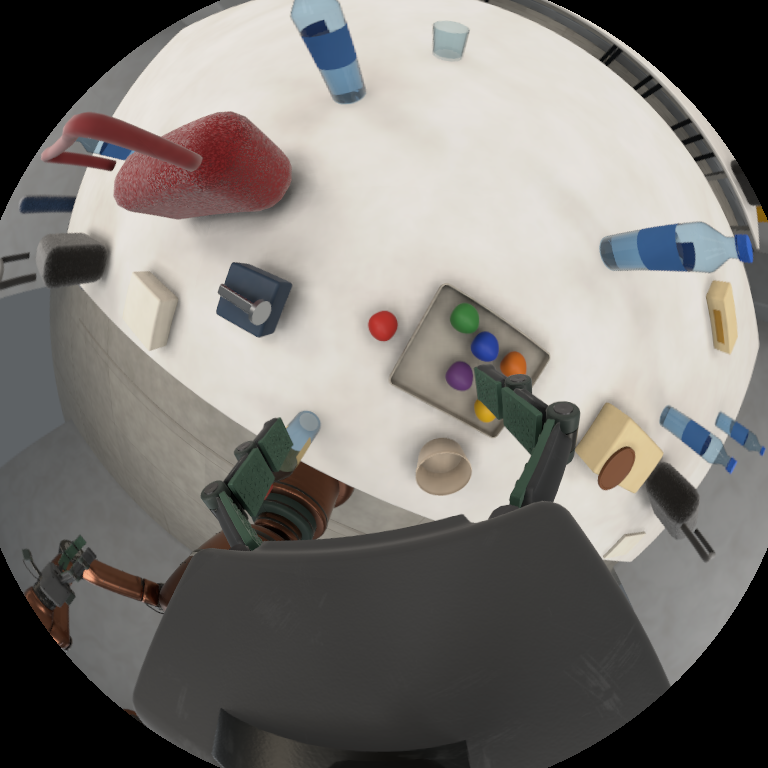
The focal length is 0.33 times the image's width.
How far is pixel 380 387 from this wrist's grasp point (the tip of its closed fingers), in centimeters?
25.3

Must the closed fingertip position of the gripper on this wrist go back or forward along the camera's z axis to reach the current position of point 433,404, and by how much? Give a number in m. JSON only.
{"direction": "forward", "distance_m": 0.238}

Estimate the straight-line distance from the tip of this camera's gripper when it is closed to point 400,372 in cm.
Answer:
24.4

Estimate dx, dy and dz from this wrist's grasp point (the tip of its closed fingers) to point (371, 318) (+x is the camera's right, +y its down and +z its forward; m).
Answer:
(-0.014, -0.111, 0.183)

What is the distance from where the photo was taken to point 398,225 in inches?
13.09

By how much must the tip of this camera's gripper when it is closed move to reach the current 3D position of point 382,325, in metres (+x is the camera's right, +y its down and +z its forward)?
(0.002, -0.099, 0.177)

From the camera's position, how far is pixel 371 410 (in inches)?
17.26

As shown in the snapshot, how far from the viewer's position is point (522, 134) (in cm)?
23.8

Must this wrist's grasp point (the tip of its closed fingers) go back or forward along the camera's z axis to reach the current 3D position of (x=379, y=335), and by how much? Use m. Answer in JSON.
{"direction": "forward", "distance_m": 0.183}

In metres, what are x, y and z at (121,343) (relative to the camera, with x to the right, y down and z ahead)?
(-2.302, -0.355, 1.319)

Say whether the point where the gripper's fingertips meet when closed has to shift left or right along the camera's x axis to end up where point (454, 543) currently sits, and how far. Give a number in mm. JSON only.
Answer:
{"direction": "right", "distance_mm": 17}

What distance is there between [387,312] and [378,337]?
0.039 metres

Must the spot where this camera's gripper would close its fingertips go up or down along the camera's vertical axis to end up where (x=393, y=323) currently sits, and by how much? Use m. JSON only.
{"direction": "up", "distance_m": 0.104}

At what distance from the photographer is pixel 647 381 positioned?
13.97 inches

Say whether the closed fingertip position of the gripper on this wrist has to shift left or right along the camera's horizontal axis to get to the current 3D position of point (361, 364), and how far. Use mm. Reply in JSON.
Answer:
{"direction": "left", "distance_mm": 33}

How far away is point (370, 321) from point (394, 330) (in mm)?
37

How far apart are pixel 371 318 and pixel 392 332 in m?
0.036

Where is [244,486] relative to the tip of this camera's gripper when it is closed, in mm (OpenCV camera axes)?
(-68, 36, -60)

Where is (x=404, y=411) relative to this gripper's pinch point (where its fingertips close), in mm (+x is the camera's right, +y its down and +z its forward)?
(40, 31, 263)

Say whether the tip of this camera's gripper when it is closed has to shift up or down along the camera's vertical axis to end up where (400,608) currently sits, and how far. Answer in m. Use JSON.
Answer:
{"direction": "down", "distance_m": 0.017}
